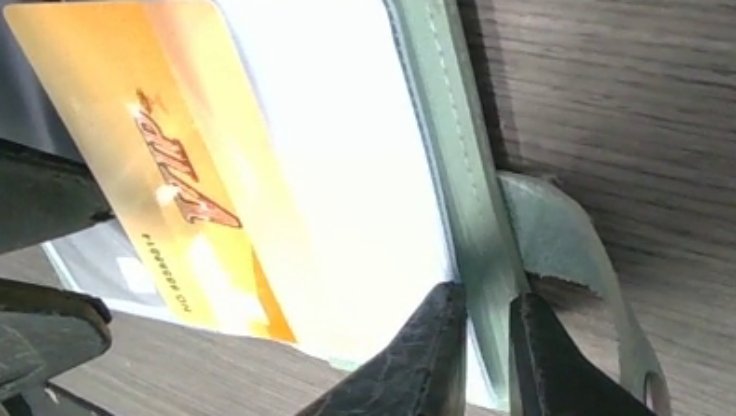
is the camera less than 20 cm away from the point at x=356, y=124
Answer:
Yes.
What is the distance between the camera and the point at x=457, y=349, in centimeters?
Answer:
About 12.4 cm.
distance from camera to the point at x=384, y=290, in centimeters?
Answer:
About 16.2 cm.
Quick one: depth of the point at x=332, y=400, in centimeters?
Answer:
About 9.4 cm.
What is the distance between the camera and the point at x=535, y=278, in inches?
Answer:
About 5.6 in.
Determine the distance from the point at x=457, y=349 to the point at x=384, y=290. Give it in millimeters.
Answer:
About 40 mm.
